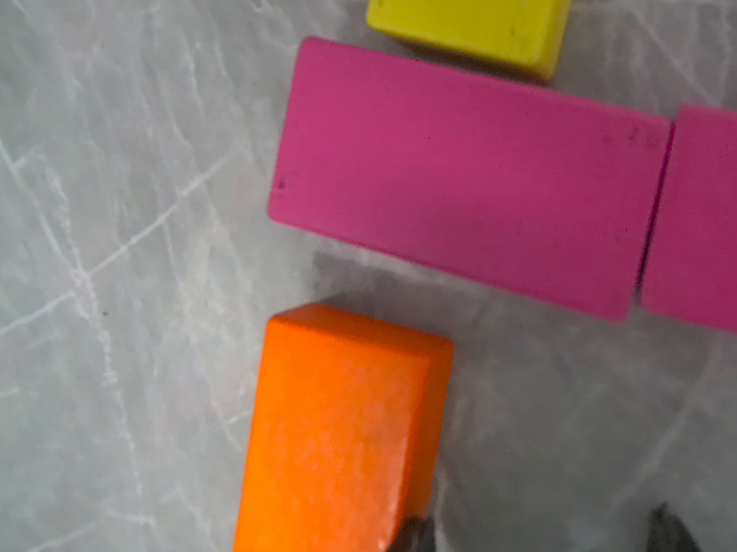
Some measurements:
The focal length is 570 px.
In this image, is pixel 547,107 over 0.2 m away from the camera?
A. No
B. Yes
A.
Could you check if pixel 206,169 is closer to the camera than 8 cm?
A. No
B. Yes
A.
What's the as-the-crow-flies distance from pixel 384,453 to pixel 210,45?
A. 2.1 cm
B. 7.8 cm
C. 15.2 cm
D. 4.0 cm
B.
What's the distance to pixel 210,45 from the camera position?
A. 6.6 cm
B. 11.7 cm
B.
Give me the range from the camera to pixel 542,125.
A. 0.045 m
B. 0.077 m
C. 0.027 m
B.
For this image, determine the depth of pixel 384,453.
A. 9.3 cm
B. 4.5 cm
A.
